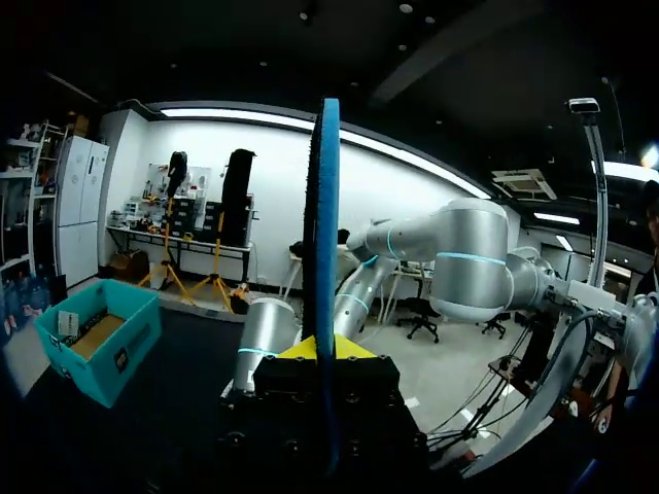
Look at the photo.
Between the spot at 344,141 and the spot at 174,295, which is nearer the lens? Tell me briefly.
The spot at 174,295.

The spot at 196,169 further away than the spot at 183,154? Answer yes or no.
Yes

what is distance between the spot at 146,211 and the spot at 397,182
(in meters) Tell me briefly.
About 4.05 metres apart.

How far off is the spot at 397,182 from whoever took this picture (meters)? Tell me briefly.
Depth: 3.33 metres.

Distance of the spot at 183,154 relative to the spot at 196,169 (meters)? Tell me briefly.
Somewhere around 0.62 metres.

how far away is the spot at 146,211 from the camera in this shot
(in meters) Answer in a sentence.
It's roughly 2.41 metres from the lens.

Measure the straight-line distance from the spot at 352,68 to the spot at 174,295. (in meters) Answer in a sentence.
I'd say 3.69 metres.

